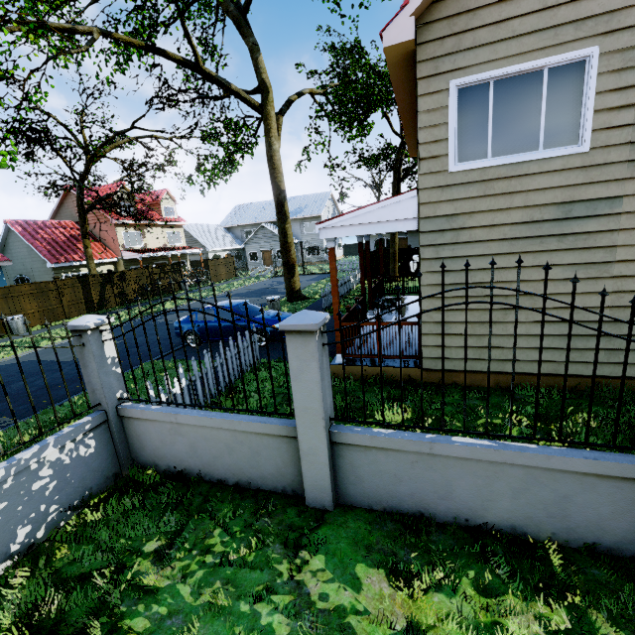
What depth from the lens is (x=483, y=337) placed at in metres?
6.07

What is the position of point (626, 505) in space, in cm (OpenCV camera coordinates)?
(277, 168, 284)

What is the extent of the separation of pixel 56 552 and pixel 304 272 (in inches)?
1198

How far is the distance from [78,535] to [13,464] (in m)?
1.12

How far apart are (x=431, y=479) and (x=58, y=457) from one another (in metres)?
4.58

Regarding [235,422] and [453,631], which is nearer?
[453,631]

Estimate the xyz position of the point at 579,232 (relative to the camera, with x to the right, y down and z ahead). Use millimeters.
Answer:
(4297, -1389, 5199)

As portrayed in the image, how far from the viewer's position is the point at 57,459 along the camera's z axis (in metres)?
4.04

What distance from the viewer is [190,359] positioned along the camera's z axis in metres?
10.1

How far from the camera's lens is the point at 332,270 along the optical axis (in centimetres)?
681

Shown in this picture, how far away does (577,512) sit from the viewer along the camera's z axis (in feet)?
9.82

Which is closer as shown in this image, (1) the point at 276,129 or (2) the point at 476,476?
(2) the point at 476,476

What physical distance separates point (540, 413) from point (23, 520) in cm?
735

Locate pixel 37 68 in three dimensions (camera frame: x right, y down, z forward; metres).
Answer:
(-10.17, -9.02, 11.52)

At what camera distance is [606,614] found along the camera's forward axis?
251 centimetres

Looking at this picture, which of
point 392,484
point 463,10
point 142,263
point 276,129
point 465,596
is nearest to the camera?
point 465,596

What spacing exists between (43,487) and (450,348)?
262 inches

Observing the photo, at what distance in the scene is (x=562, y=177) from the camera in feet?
16.7

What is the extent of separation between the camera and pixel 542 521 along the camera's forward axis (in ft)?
10.2

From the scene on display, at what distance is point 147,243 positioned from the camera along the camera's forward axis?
1156 inches

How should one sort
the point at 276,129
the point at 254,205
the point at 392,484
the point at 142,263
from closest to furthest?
the point at 392,484 → the point at 276,129 → the point at 142,263 → the point at 254,205

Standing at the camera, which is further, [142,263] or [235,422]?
[142,263]

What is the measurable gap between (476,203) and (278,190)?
1265cm
